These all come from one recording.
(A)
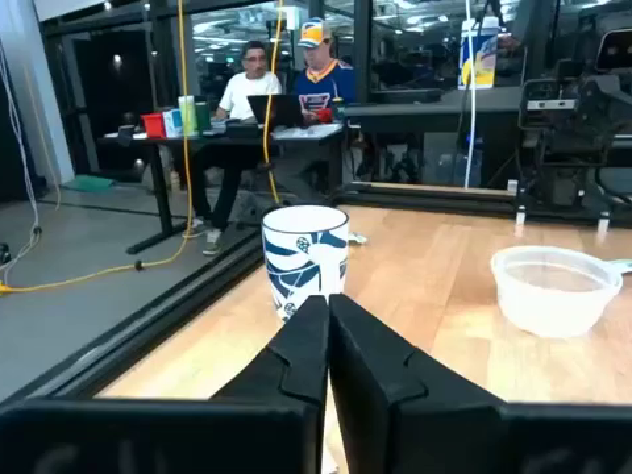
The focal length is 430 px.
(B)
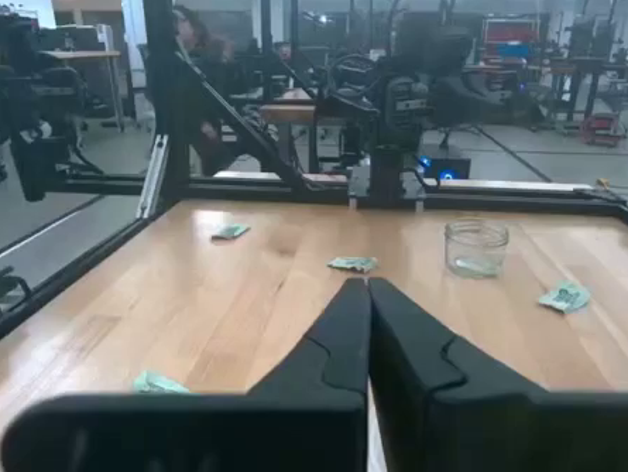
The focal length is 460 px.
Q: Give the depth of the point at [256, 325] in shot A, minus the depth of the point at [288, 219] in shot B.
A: -26.2 centimeters
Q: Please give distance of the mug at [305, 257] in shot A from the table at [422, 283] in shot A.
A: 18.9 centimeters
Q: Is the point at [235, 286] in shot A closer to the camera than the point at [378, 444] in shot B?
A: nope
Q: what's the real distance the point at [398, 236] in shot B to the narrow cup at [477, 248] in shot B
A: 14.1 centimeters
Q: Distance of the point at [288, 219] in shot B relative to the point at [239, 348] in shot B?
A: 32.2 centimeters
